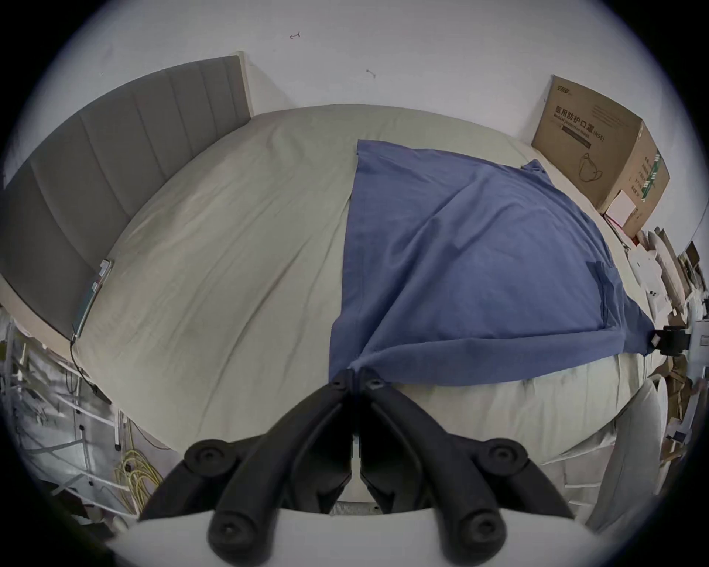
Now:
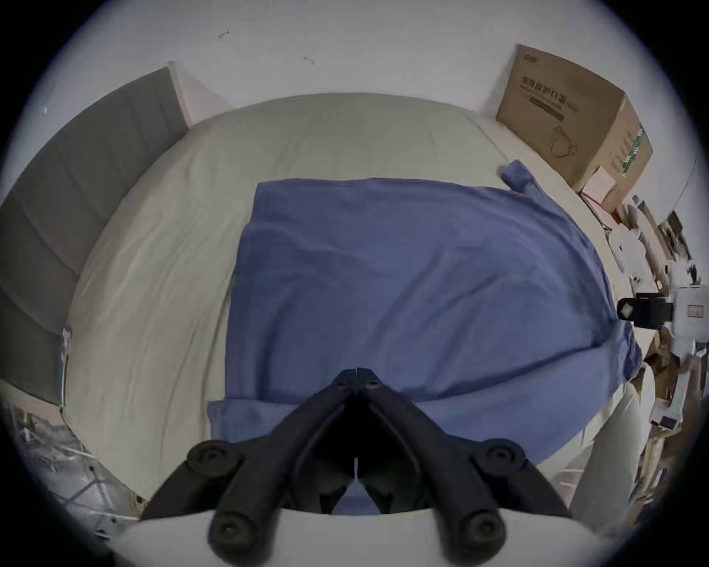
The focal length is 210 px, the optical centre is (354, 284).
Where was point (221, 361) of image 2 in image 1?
[331, 273]
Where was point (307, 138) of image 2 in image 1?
[382, 134]
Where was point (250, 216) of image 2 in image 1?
[349, 177]
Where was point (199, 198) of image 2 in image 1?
[290, 160]
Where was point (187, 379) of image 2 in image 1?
[286, 288]
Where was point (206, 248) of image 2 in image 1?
[308, 193]
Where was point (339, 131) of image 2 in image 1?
[408, 133]
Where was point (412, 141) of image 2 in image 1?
[468, 149]
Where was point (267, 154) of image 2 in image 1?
[350, 140]
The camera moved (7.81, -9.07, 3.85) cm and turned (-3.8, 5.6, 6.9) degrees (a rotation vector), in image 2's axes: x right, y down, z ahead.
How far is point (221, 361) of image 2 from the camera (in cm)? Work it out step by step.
In image 1: (331, 273)
Lens distortion: too large to triangulate
Depth: about 15.9 cm
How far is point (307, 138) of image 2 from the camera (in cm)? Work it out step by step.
In image 1: (382, 134)
Lens distortion: too large to triangulate
Depth: about 36.0 cm
